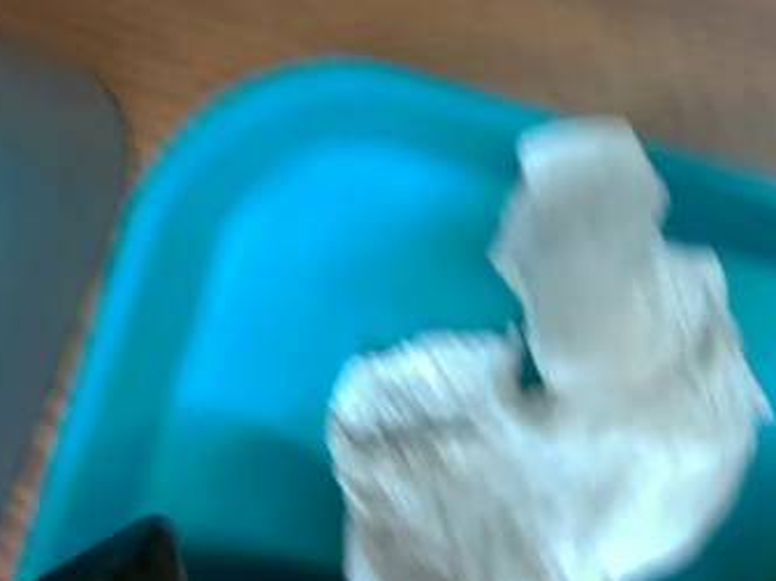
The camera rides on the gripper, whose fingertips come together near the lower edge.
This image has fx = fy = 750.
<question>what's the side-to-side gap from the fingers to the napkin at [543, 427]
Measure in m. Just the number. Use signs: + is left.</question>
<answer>-0.011</answer>
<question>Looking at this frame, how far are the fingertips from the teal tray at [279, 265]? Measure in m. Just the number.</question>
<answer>0.099</answer>
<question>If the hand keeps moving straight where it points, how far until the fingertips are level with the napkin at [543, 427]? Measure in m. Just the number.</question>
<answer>0.036</answer>
